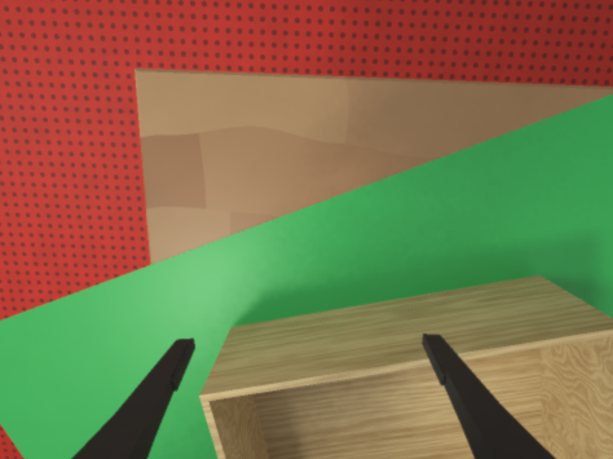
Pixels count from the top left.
Query: Shift the hand to face the bin at [409, 410]: how much over and up or down in cm? Round it.
Result: 8 right and 15 down
Query: Shift the hand to face the spot at pixel [265, 348]: how much over and up or down in cm? Round it.
Result: 3 left and 7 down
Query: Check whether the spot at pixel [221, 301] sits less than 28 cm away from the jaw tips.
Result: yes
Query: Along the direction of approach, how far does the bin at [409, 410] lie ahead of the tips in cm? Round it. Leave out the unit.
Result: 12
